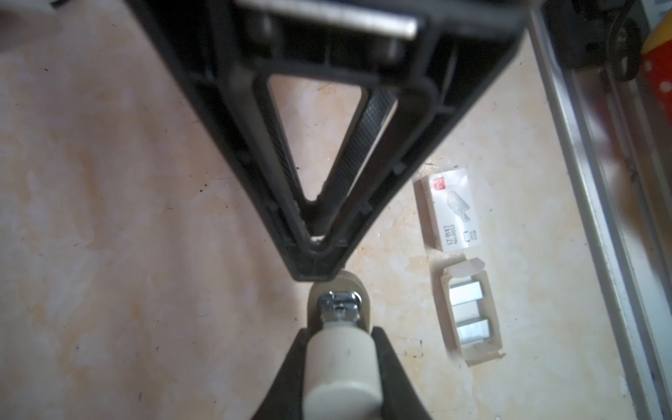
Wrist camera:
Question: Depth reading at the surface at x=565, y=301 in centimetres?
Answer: Roughly 19 cm from the viewpoint.

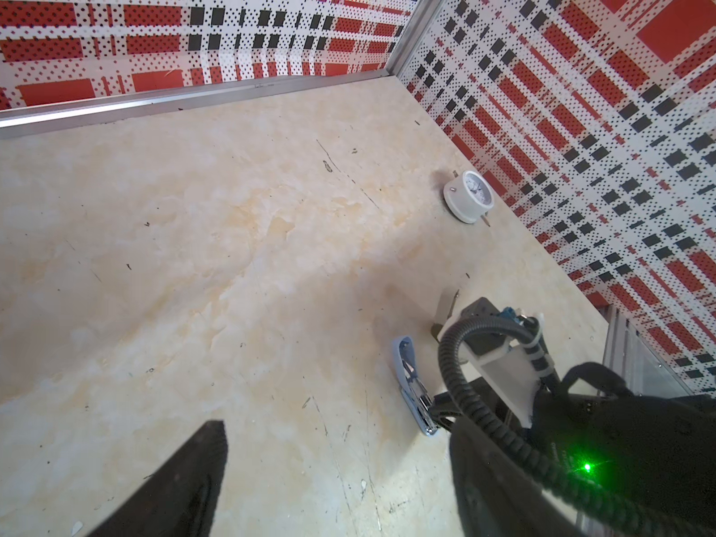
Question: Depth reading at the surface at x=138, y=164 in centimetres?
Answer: Roughly 32 cm from the viewpoint.

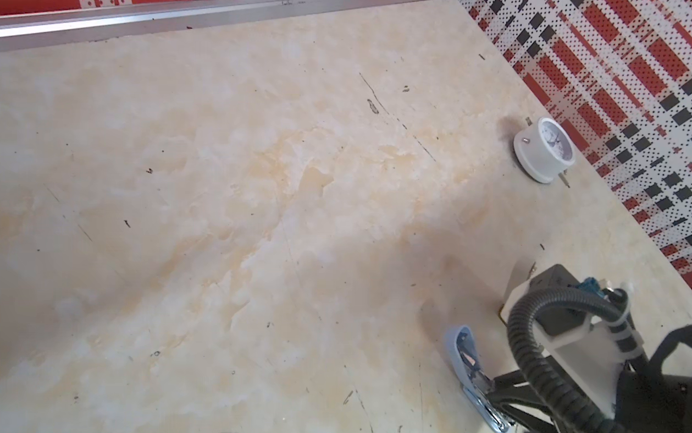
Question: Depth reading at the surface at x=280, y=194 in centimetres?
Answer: Roughly 36 cm from the viewpoint.

